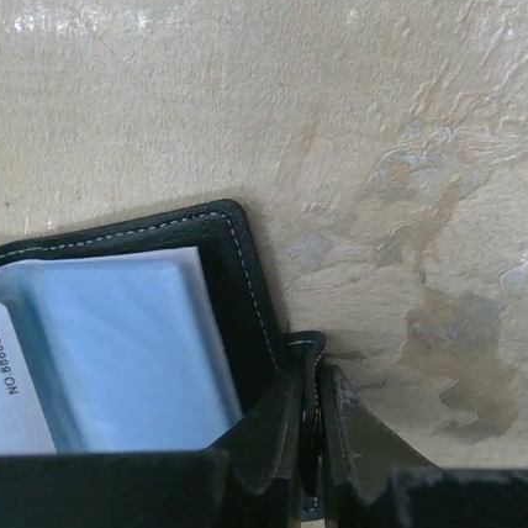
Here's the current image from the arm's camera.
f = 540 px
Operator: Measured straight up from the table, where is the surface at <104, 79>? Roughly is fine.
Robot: 0cm
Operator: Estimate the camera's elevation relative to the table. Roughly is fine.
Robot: 13cm
